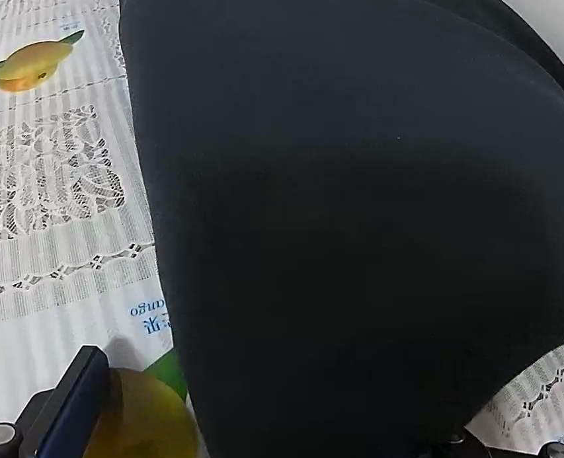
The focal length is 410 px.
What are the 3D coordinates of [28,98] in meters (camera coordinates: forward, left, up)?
(0.185, 0.136, 0.074)

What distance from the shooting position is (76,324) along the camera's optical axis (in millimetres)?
117

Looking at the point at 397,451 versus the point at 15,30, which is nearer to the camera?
the point at 397,451

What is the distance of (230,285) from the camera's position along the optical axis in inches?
3.15

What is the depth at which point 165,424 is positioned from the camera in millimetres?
104

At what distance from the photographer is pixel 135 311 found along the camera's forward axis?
12.5 cm

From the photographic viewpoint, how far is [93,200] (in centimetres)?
14.9

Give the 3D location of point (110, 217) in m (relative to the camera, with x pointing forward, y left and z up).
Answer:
(0.146, 0.065, 0.005)

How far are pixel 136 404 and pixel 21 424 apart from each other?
40 millimetres

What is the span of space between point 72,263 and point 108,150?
60mm

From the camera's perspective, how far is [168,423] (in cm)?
10.4

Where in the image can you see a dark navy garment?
[362, 199]

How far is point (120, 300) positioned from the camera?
126 millimetres

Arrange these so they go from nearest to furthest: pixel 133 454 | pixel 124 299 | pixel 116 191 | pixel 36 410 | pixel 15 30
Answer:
1. pixel 36 410
2. pixel 133 454
3. pixel 124 299
4. pixel 116 191
5. pixel 15 30

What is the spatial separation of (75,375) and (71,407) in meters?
0.012

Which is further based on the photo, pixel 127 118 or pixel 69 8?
pixel 69 8

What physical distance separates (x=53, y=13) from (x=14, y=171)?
190mm

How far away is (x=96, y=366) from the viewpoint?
3.86 inches
